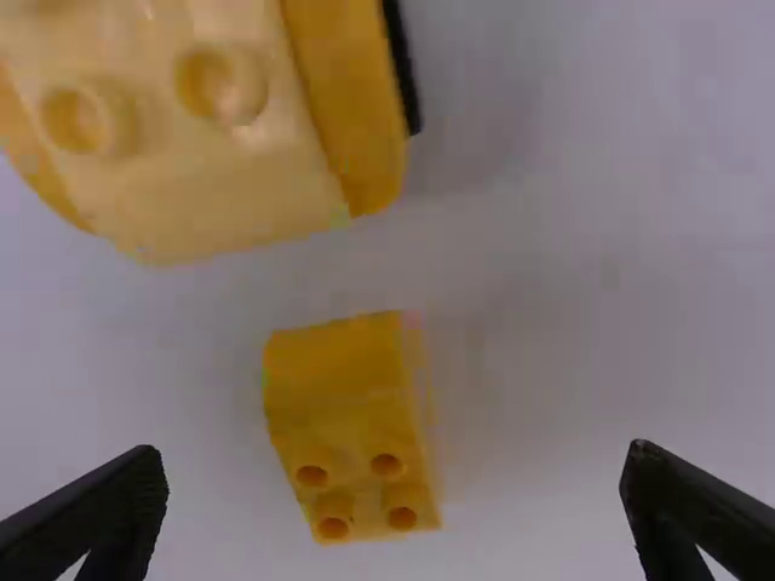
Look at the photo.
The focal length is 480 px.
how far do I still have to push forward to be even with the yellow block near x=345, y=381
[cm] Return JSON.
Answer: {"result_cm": 1.0}
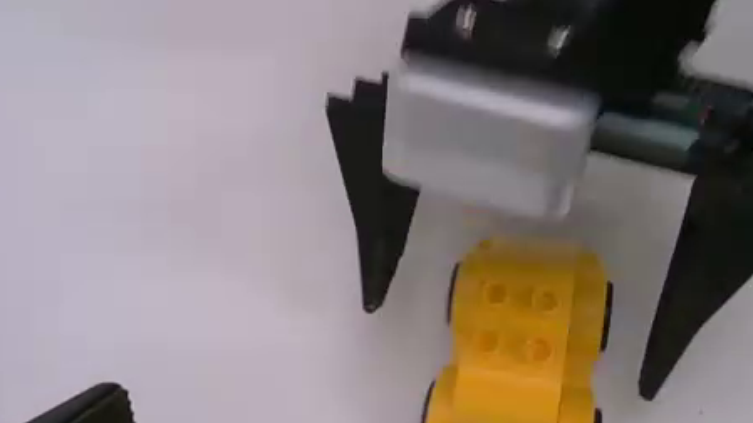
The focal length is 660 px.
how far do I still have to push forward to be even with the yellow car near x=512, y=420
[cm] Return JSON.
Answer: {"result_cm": 8.0}
